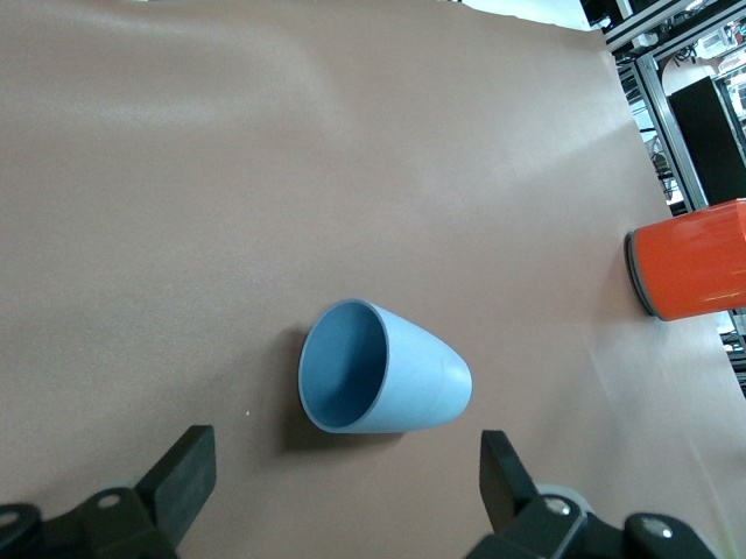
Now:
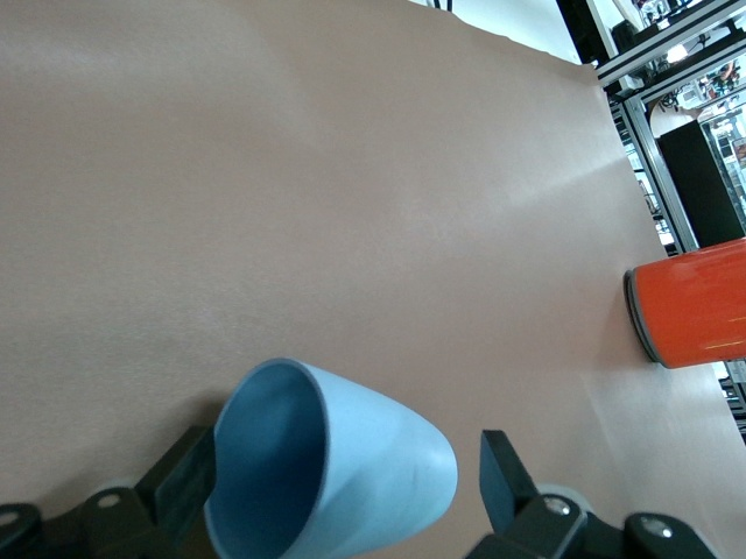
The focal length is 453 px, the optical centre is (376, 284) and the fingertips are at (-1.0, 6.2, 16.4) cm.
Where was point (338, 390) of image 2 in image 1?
[392, 321]
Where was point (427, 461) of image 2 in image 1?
[450, 373]
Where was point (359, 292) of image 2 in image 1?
[392, 262]
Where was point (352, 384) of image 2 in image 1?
[400, 319]
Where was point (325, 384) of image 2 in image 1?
[384, 316]
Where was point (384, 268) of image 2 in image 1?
[410, 242]
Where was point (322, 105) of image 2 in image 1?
[357, 110]
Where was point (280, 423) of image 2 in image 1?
[345, 349]
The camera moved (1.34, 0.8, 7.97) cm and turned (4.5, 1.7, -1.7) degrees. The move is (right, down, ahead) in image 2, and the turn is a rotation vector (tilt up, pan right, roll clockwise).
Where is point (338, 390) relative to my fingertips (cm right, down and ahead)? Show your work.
Same point in image 1: (392, 321)
Lens distortion: small
Corrected for the turn = (392, 321) rotated by (-4.5, -1.7, 1.7) degrees = (377, 357)
Shift in x = 377 - 338 = 39 px
Pixels from centre = 377 - 376 = 1 px
Depth = (focal length * move right - pixels from centre * move ahead) / shift = (453 * 1.34 - 1 * 7.97) / 39 = (607.02 - 7.97) / 39 = 599.05 / 39 = 15.4 cm
Right of the camera = (x - centre x) * depth / focal length = (338 - 376) * 15.4 / 453 = -1.3 cm
Down from the camera = (y - centre y) * depth / focal length = (390 - 284) * 15.4 / 453 = 3.6 cm
From the fingertips = (right, down, depth) - fingertips = (-1.3, 3.6, 15.4) - (-1.0, 6.2, 16.4) = (-0.3, -2.6, -1.0) cm
Would the fingertips close on that exact spot? no
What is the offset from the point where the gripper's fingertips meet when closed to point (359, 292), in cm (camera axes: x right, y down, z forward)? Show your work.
Same point in image 1: (392, 262)
Lens distortion: small
Corrected for the turn = (392, 262) rotated by (-4.5, -1.7, 1.7) degrees = (379, 298)
Shift in x = 379 - 359 = 20 px
Pixels from centre = 379 - 376 = 3 px
Depth = (focal length * move right - pixels from centre * move ahead) / shift = (453 * 1.34 - 3 * 7.97) / 20 = (607.02 - 23.91) / 20 = 583.11 / 20 = 29.2 cm
Right of the camera = (x - centre x) * depth / focal length = (359 - 376) * 29.2 / 453 = -1.1 cm
Down from the camera = (y - centre y) * depth / focal length = (292 - 284) * 29.2 / 453 = 0.5 cm
From the fingertips = (right, down, depth) - fingertips = (-1.1, 0.5, 29.2) - (-1.0, 6.2, 16.4) = (-0.1, -5.7, 12.8) cm
Would the fingertips close on that exact spot? no
